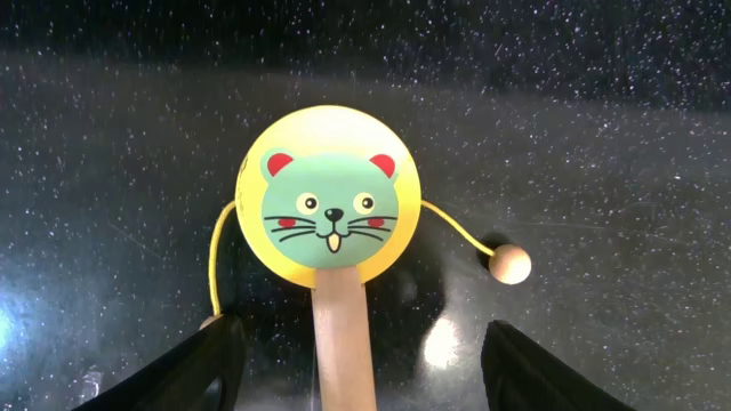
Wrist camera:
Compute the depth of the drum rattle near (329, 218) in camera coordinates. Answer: about 8.7 cm
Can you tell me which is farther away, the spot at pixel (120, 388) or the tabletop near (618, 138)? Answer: the tabletop near (618, 138)
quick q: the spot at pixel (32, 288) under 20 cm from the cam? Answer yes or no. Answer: yes
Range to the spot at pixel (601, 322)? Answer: about 11.9 cm
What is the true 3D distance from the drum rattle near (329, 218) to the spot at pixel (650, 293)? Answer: about 11.1 cm
